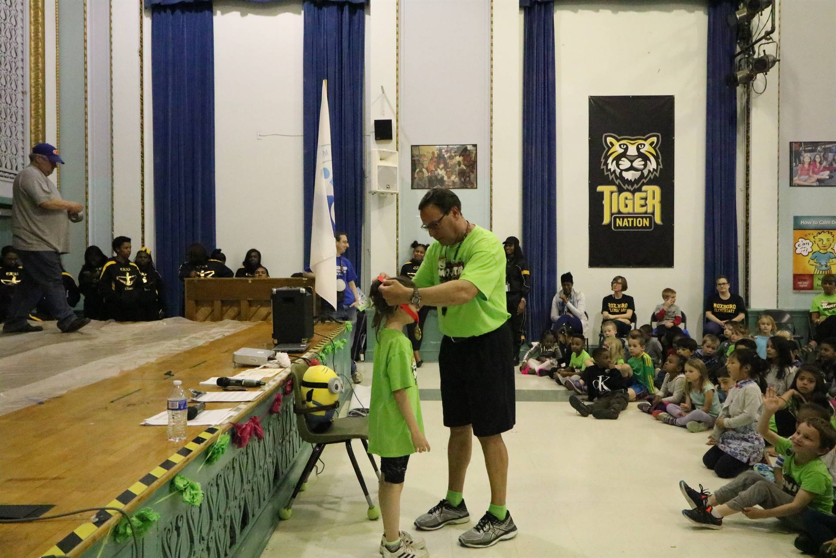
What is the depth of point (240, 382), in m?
2.852
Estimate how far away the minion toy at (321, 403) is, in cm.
316.4
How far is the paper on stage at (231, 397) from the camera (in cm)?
266.0
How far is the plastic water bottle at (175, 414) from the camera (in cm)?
207.4
